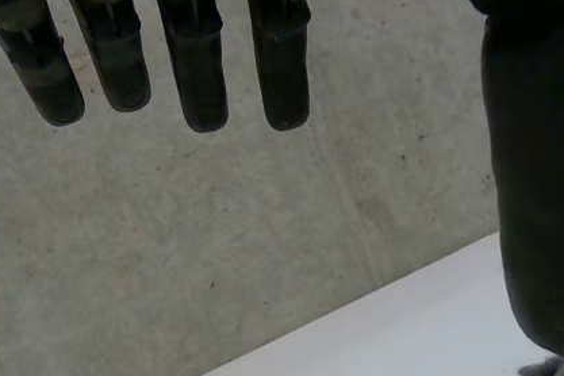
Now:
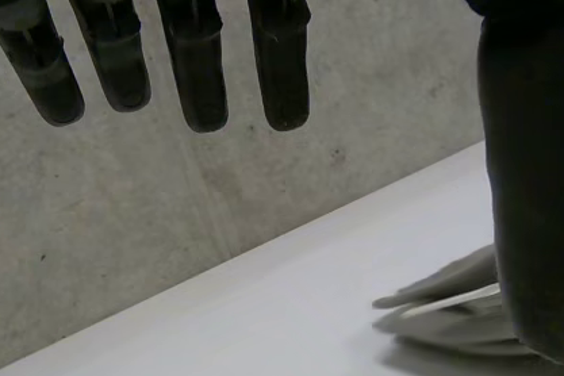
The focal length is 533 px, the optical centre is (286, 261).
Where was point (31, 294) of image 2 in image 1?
[202, 319]
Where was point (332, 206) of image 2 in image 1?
[483, 232]
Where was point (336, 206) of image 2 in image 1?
[487, 232]
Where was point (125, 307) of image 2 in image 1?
[284, 333]
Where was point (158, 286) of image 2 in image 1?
[315, 312]
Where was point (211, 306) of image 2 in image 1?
[379, 334]
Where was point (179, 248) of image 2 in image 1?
[334, 276]
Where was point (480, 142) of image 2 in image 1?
out of view
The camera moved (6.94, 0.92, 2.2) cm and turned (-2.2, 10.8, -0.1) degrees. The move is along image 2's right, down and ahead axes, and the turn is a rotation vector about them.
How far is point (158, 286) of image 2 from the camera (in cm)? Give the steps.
Match in image 1: (315, 312)
Lens distortion: small
Without the rotation = (315, 312) rotated by (2.2, -10.8, 0.1) degrees = (214, 292)
Shift in x = 214 - 158 = 56 px
Pixels from centre = 214 - 286 = -72 px
Depth = (focal length * move right - pixels from centre * move ahead) / shift = (533 * 6.94 - (-72) * 2.2) / 56 = (3699.02 - (-158.4)) / 56 = 3857.42 / 56 = 68.9 cm
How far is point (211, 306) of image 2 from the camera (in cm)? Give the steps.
Match in image 1: (379, 334)
Lens distortion: small
Without the rotation = (379, 334) rotated by (2.2, -10.8, 0.1) degrees = (277, 312)
Shift in x = 277 - 211 = 66 px
Pixels from centre = 277 - 286 = -9 px
Depth = (focal length * move right - pixels from centre * move ahead) / shift = (533 * 6.94 - (-9) * 2.2) / 66 = (3699.02 - (-19.8)) / 66 = 3718.82 / 66 = 56.3 cm
